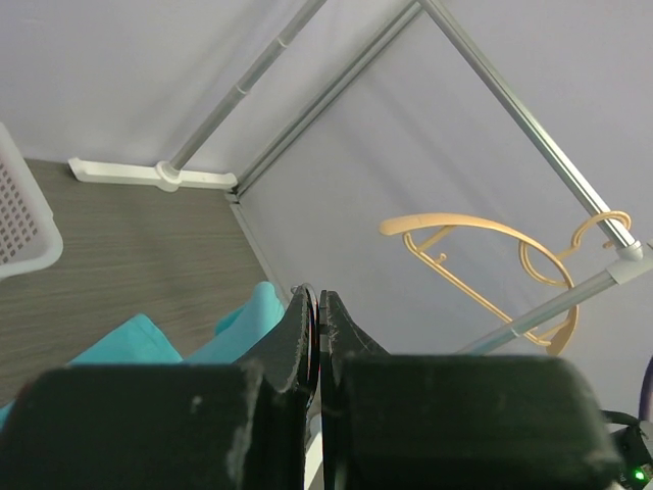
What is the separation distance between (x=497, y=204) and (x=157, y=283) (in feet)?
1.949

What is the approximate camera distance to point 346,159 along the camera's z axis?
0.859m

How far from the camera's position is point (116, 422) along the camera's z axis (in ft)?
0.100

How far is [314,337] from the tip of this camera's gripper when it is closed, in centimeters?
4.9

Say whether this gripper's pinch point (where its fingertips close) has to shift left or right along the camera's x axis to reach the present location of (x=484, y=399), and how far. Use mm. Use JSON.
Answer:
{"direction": "right", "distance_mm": 16}

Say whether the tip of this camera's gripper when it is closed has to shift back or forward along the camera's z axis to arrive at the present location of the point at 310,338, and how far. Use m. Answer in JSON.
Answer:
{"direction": "back", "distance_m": 0.050}

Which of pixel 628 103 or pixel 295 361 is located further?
pixel 628 103

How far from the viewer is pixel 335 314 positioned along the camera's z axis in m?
0.116

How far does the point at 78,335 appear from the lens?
19.76 inches

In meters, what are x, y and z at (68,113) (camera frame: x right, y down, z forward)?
(-0.379, -0.195, 0.581)

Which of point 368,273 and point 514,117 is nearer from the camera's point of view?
point 514,117

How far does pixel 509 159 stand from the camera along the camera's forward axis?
0.696 meters

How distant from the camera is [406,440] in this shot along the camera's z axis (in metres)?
0.030

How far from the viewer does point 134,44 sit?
0.545 metres

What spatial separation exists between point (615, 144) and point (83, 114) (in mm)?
815

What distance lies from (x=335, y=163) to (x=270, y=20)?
0.317 metres

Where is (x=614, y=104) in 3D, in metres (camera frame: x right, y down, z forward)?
(0.444, -0.220, 0.611)

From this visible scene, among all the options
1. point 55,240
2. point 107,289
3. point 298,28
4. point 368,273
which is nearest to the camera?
point 55,240

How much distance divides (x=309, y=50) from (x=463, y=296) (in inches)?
21.21

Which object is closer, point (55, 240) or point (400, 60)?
point (55, 240)

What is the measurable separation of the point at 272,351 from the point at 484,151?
2.365 feet

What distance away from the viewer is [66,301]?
1.693 ft

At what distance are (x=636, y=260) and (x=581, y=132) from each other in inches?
10.78

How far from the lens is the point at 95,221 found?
0.621 m

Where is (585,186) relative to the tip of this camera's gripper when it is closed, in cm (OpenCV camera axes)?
(30.8, -9.0, 31.9)

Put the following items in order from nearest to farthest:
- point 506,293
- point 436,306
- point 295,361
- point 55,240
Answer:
point 295,361 → point 55,240 → point 506,293 → point 436,306

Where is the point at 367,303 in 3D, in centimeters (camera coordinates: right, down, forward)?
(8.5, 11.9, 84.5)
